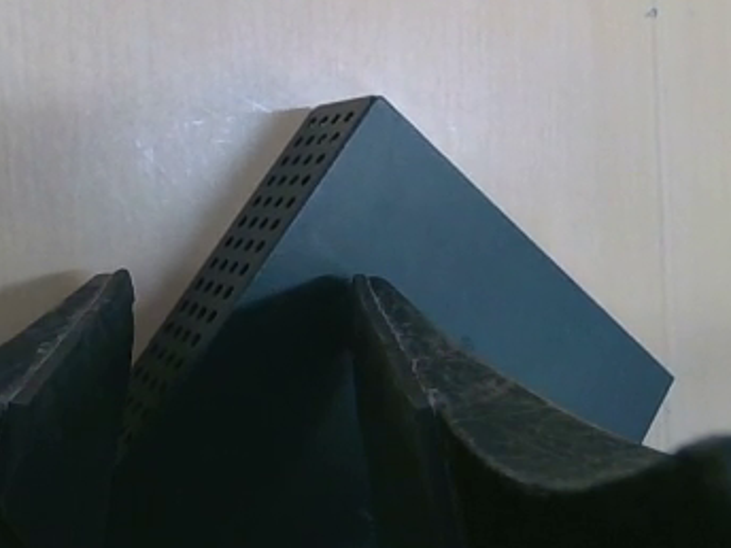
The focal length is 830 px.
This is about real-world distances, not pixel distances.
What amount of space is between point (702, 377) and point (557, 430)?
6.66 inches

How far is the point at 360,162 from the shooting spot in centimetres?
15.0

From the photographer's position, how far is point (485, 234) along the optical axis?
16.3 cm

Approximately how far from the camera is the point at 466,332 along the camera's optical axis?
164 millimetres

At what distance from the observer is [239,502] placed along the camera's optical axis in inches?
5.58

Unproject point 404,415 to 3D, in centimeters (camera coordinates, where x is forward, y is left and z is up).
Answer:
(9.5, -0.4, -1.6)

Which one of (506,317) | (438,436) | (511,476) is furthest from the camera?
(506,317)

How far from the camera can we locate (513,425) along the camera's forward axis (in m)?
0.08

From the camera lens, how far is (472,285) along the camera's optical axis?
16.3 centimetres

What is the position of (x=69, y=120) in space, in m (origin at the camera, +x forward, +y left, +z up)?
(0.144, 0.054, 0.028)

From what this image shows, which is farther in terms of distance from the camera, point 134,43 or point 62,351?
point 134,43

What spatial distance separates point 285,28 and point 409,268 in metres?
0.06

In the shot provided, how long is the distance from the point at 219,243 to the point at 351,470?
0.05 m

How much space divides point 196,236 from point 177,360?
2.8cm

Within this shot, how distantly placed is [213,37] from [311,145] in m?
0.03

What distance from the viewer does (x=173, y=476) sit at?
13.6cm

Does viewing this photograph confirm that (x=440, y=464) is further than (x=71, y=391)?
No

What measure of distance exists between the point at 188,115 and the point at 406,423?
0.09 metres

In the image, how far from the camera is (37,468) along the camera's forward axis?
9.0 centimetres

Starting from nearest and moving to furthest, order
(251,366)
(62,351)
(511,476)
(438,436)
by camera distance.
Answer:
1. (511,476)
2. (438,436)
3. (62,351)
4. (251,366)

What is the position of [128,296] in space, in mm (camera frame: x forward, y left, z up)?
(142, 41, -4)

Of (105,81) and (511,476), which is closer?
(511,476)

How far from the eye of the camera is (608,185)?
0.700ft
